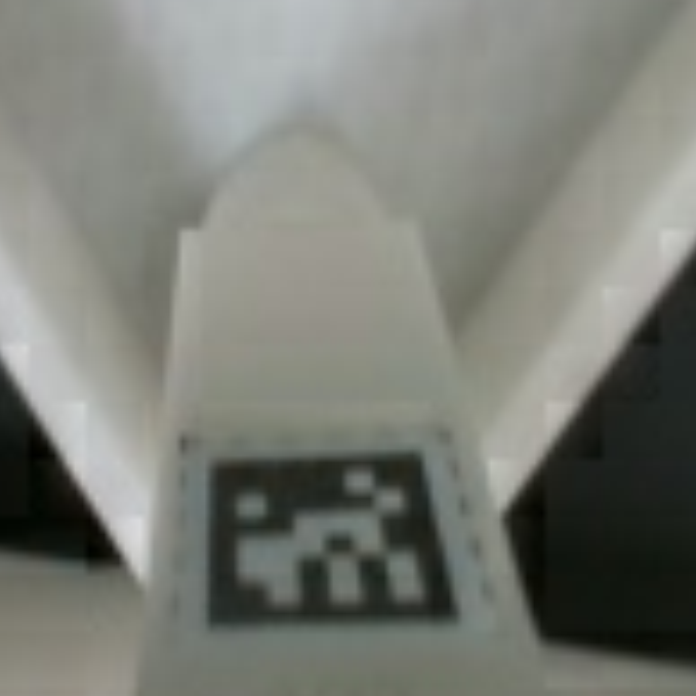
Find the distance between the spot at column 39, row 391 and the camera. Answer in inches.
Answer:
6.3 inches, roughly.
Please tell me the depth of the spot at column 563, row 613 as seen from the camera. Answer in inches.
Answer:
The depth is 7.7 inches.
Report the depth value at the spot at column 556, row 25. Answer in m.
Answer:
Roughly 0.174 metres.
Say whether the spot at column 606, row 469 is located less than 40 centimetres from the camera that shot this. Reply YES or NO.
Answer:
YES
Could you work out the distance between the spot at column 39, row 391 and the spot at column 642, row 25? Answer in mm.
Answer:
~94 millimetres
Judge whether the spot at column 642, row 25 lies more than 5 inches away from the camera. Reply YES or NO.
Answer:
YES
